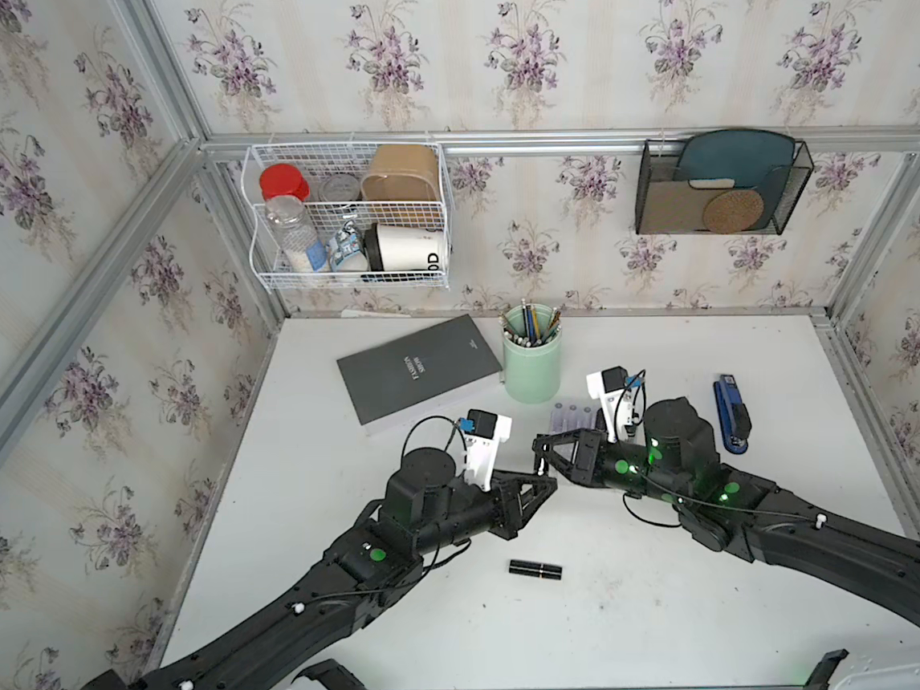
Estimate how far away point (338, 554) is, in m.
0.573
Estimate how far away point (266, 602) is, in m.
0.513
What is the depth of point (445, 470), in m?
0.603
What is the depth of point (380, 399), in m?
1.038
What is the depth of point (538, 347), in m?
0.962
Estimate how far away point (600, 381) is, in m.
0.714
